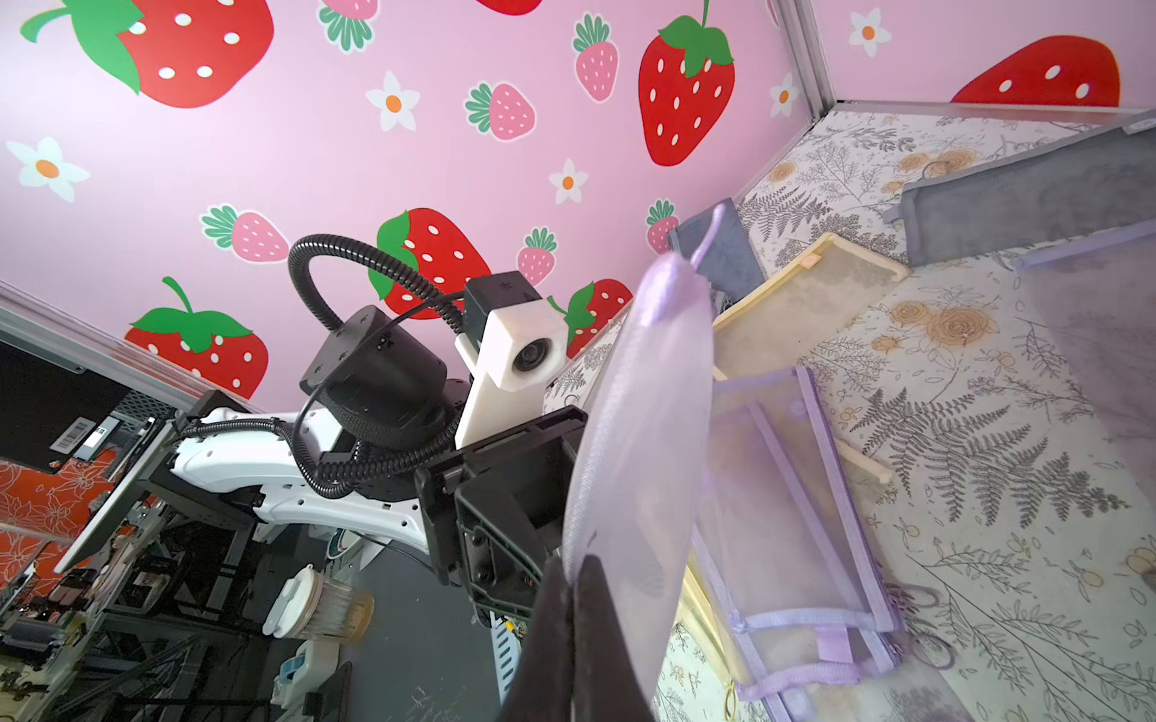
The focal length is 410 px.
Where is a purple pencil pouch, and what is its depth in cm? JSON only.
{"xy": [804, 610], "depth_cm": 33.8}
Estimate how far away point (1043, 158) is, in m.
0.408
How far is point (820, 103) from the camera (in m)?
0.684
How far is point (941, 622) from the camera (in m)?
0.288
